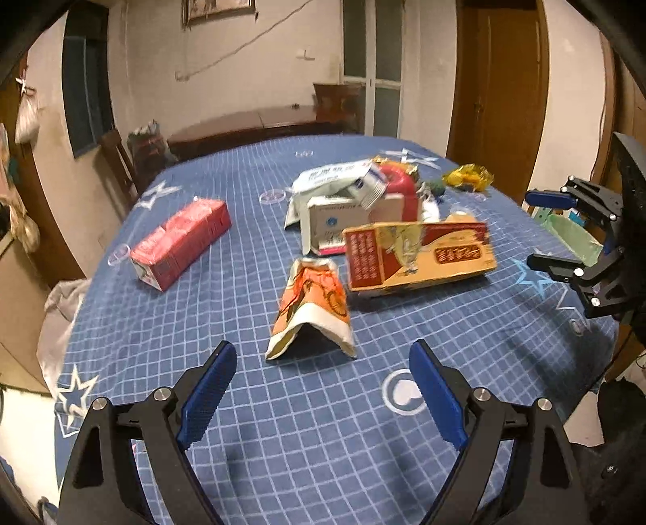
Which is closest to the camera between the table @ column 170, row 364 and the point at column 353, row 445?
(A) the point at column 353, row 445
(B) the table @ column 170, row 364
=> (A) the point at column 353, row 445
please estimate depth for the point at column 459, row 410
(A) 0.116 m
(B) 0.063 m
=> (B) 0.063 m
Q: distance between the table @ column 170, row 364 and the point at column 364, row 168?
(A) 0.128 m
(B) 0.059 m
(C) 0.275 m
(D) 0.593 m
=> (C) 0.275 m
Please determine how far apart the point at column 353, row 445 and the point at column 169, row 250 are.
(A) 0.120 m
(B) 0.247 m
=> (B) 0.247 m
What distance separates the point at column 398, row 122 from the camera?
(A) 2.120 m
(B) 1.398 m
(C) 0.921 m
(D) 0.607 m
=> (A) 2.120 m
